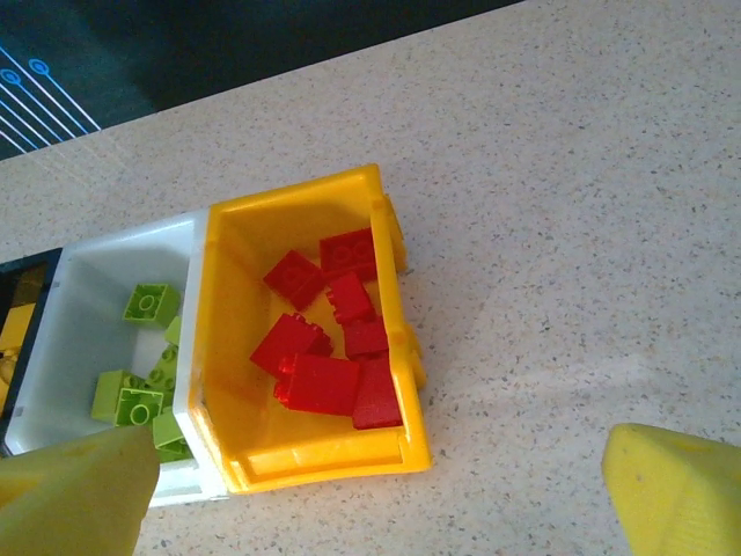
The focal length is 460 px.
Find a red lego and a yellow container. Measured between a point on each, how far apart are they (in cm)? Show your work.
Red lego: pixel (296, 278), depth: about 33.2 cm
Yellow container: pixel (252, 236), depth: about 32.5 cm
Gap across the image: about 4.3 cm
Depth gap = 33.2 - 32.5 = 0.7 cm
Distance = sqrt(gap across the image^2 + depth gap^2) = sqrt(4.3^2 + 0.7^2) = 4.4 cm
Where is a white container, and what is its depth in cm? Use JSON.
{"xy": [86, 341], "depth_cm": 31.9}
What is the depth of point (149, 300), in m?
0.363
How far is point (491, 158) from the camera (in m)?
0.367
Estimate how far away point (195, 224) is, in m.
0.307
